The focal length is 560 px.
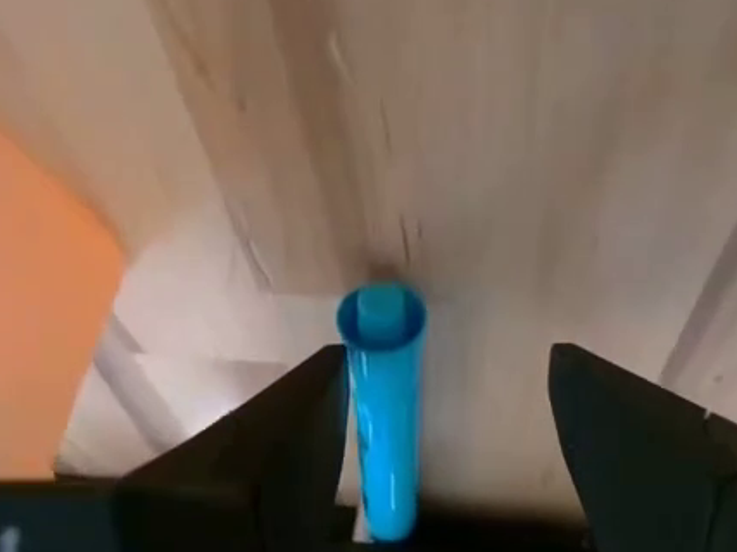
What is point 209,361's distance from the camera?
0.527 ft

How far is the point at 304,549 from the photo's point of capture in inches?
3.03

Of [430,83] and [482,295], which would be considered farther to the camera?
[482,295]

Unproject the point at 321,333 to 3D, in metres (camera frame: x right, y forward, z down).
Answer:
(-0.011, 0.142, 0.015)

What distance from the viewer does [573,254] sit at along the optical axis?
0.108 metres

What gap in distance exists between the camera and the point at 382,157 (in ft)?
0.322

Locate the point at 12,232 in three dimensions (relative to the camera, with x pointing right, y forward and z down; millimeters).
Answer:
(-66, 108, -8)

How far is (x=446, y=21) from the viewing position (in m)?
0.078

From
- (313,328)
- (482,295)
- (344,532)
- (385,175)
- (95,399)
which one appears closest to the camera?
(385,175)

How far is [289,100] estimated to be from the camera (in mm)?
92

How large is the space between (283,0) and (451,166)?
0.122 ft

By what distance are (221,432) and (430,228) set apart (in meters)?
0.056

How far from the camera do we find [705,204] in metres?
0.093

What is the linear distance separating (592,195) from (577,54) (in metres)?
0.027

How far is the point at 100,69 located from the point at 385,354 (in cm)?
7.0

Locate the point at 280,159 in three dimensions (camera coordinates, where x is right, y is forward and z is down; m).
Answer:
(-0.016, 0.102, -0.021)

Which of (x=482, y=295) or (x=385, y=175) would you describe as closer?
(x=385, y=175)

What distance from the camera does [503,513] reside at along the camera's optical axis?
0.708 feet

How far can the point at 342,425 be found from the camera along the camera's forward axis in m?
0.098

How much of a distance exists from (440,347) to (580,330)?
3.4 cm

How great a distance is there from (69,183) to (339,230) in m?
0.055

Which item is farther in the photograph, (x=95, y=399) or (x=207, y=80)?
(x=95, y=399)

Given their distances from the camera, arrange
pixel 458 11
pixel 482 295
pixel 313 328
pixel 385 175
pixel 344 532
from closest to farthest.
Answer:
pixel 458 11, pixel 385 175, pixel 482 295, pixel 313 328, pixel 344 532
